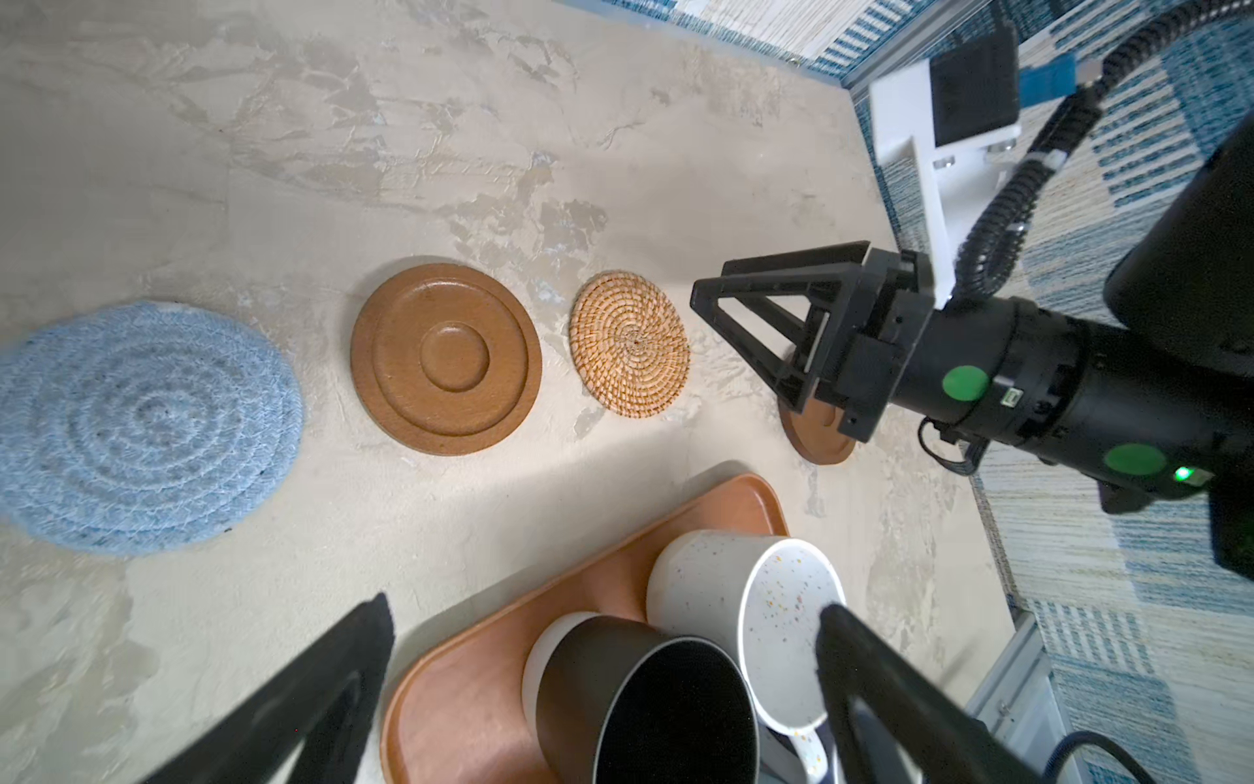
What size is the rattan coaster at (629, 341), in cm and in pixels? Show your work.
Actual size ≈ 10.6 cm
Edges: (597, 277), (659, 412)
Size in the image = √((659 - 597)² + (412 - 277)²) = 149 px
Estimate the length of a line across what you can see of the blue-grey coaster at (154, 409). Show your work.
Actual size ≈ 10.4 cm
Edges: (151, 302), (151, 551)
Size in the image = 551 - 302 = 249 px
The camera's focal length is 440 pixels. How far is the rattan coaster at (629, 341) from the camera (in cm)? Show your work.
Depth = focal length · actual size / size in the image = 440 · 10.6 / 149 = 31.3 cm
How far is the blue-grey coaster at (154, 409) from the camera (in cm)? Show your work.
Depth = focal length · actual size / size in the image = 440 · 10.4 / 249 = 18.4 cm
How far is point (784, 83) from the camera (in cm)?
53.3
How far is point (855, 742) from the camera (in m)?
0.083
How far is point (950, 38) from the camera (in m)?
0.562
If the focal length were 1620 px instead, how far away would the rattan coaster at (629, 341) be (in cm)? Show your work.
Depth = focal length · actual size / size in the image = 1620 · 10.6 / 149 = 115.2 cm
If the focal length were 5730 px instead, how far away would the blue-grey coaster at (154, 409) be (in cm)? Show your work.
Depth = focal length · actual size / size in the image = 5730 · 10.4 / 249 = 239.3 cm
